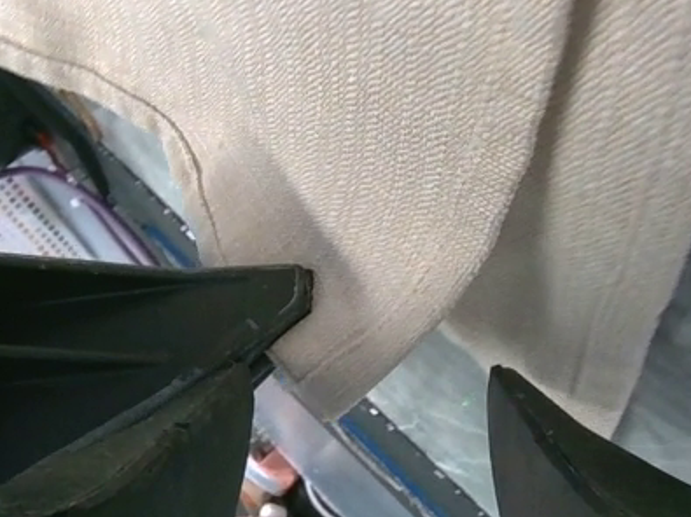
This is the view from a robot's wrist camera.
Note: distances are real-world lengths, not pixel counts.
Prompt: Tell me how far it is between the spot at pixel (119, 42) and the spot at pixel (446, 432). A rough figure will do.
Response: around 7 in

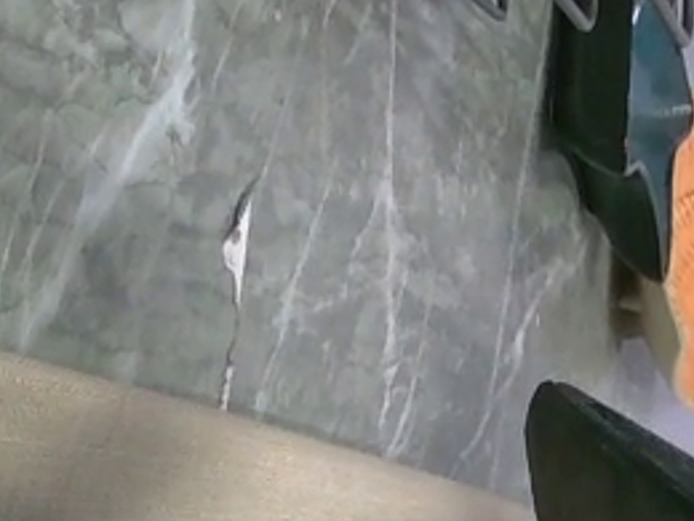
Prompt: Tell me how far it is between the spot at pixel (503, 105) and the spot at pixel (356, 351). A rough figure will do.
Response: around 6 in

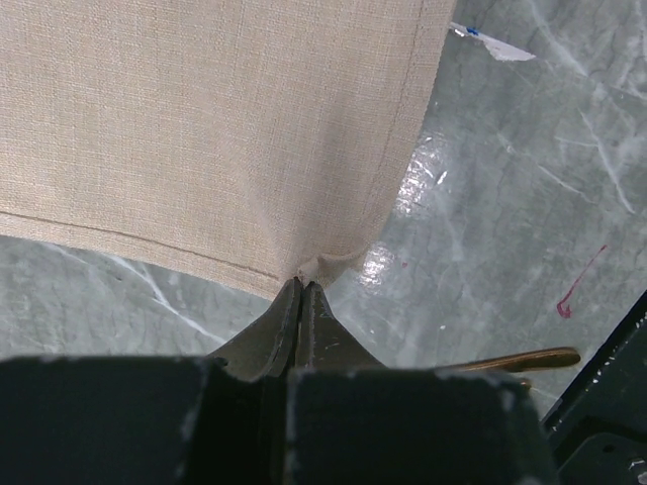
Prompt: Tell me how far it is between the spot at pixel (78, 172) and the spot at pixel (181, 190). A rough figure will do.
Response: around 2 in

